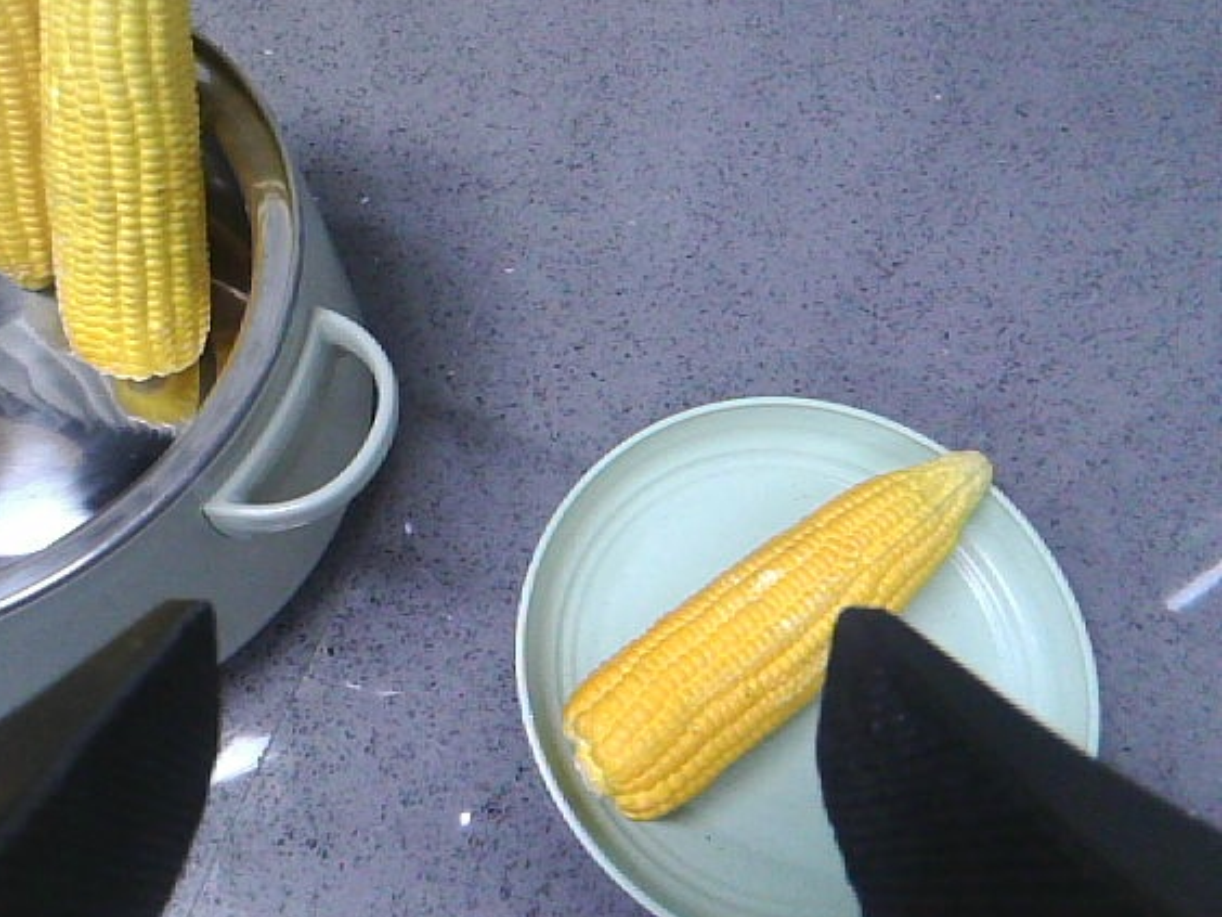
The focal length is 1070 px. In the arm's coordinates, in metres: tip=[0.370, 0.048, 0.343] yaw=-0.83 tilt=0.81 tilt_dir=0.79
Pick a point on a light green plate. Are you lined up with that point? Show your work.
Light green plate: at (737, 870)
Where the gripper would land if lowered straight down: (559, 846)
Offset right in the picture ≈ 0.059 m
Offset up in the picture ≈ -0.007 m
Picture right, in the arm's axes = (cos(yaw), sin(yaw)) = (cos(-0.83), sin(-0.83)) = (0.675, -0.738)
Picture up, in the arm's axes = (-sin(yaw), cos(yaw)) = (0.738, 0.675)
Move = offset right * picture right + offset up * picture up = 0.059 * (0.675, -0.738) + (-0.007) * (0.738, 0.675) = (0.035, -0.048) m
Target = tip + move = (0.370, 0.048) + (0.035, -0.048) = (0.405, 0.000) m
Distance to move = sqrt(0.035^2 + (-0.048)^2) = 0.059 m
Lined up (within 0.02 m)? 0.059 >= 0.02, so no
